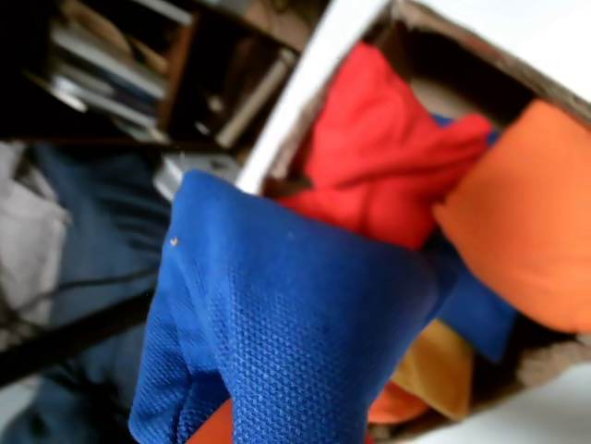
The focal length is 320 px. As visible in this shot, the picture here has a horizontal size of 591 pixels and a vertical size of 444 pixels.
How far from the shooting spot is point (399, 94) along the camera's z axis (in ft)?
0.448

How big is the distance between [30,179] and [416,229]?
1074 mm

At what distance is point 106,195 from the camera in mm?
786

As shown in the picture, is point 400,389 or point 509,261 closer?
point 509,261

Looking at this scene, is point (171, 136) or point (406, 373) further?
point (171, 136)

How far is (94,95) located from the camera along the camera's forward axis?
68.6 cm

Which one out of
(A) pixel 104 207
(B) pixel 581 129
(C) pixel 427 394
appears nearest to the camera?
(B) pixel 581 129

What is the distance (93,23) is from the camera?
61.9 cm

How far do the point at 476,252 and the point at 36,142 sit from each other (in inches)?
33.02

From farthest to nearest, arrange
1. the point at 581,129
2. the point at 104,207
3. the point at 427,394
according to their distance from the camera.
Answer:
1. the point at 104,207
2. the point at 427,394
3. the point at 581,129

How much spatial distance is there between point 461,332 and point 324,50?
19.0 centimetres

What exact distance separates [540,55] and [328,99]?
10.6 cm

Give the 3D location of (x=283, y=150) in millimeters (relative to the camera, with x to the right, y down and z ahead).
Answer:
(-6, -44, 184)

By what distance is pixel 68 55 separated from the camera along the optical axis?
0.617 m

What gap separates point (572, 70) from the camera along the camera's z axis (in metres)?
0.148

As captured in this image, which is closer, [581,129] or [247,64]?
[581,129]

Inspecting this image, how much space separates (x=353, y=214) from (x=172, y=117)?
0.787 meters

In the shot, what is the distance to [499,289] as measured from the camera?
129 millimetres

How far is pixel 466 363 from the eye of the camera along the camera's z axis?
14.6 cm

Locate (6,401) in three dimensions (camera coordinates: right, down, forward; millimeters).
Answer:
(-674, 410, 728)

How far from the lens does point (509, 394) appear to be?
0.139 metres

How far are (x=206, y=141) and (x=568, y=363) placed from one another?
93.7 centimetres

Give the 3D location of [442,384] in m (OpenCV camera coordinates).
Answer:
(0.064, 0.068, 0.138)
